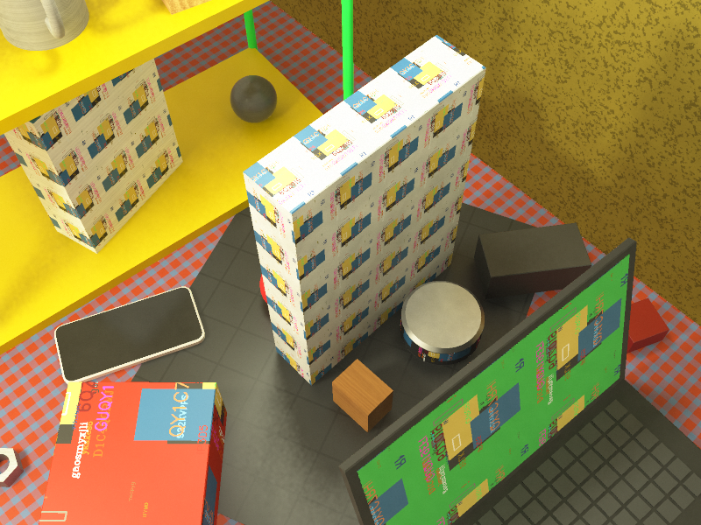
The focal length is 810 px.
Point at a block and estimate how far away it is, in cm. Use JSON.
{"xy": [362, 395], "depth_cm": 76.6}
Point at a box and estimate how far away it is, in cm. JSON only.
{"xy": [530, 260], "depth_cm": 84.6}
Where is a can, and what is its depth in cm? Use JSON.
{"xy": [442, 323], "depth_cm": 81.8}
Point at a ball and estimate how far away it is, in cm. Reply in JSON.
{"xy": [253, 99], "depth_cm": 95.0}
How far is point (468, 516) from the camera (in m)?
0.737
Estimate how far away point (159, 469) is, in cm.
69.9
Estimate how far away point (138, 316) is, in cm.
85.6
